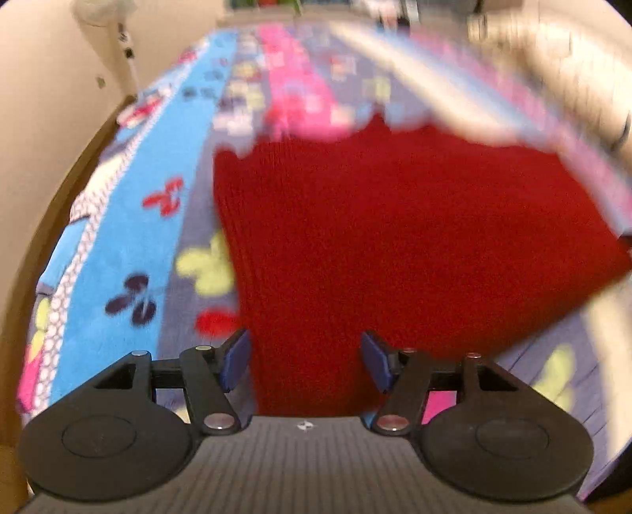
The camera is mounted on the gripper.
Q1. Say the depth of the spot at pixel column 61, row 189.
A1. roughly 102.5 centimetres

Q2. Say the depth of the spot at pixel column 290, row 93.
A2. roughly 48.6 centimetres

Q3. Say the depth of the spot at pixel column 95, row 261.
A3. roughly 24.1 centimetres

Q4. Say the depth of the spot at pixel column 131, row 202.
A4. roughly 29.2 centimetres

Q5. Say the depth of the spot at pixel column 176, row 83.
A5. roughly 53.3 centimetres

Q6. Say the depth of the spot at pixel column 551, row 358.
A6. roughly 18.7 centimetres

